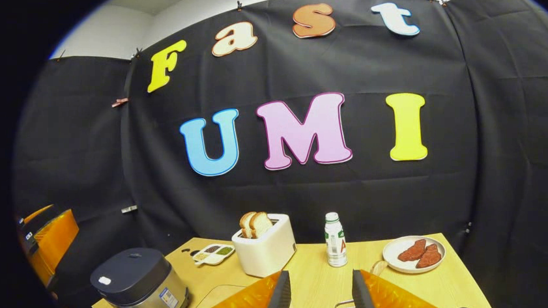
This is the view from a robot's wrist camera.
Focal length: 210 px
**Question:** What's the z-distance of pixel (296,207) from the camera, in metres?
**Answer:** The depth is 0.864 metres.

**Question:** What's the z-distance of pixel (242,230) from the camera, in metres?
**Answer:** The depth is 0.612 metres.

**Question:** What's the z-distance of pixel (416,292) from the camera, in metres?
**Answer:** The depth is 0.308 metres.

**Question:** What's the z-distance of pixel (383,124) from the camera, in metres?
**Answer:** The depth is 0.741 metres.

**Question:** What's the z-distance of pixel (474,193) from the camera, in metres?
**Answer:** The depth is 0.596 metres.

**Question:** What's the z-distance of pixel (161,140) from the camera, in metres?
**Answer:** The depth is 1.056 metres.

